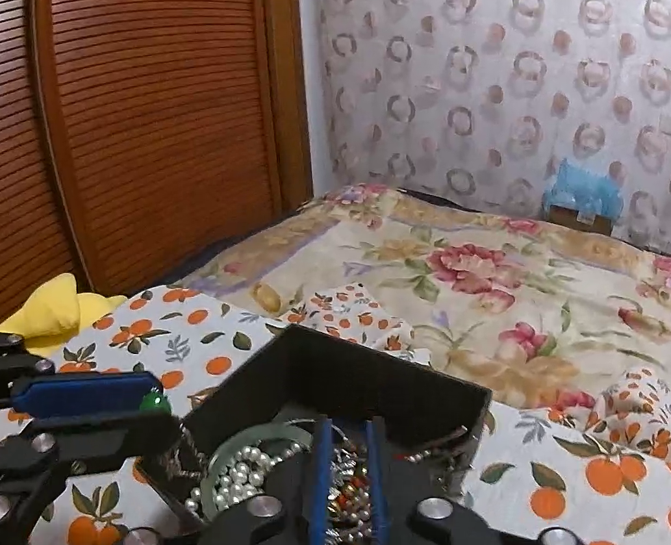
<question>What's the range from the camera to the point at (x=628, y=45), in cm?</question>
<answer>about 121.9 centimeters</answer>
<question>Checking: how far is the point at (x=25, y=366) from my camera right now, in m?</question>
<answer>about 0.117 meters</answer>
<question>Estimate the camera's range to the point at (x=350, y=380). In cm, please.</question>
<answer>about 22.8 centimeters</answer>
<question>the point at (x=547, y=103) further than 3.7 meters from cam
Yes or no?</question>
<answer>no</answer>
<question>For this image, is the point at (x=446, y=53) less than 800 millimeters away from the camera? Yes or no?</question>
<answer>no</answer>
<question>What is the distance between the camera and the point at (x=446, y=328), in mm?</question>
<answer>about 773 millimeters</answer>
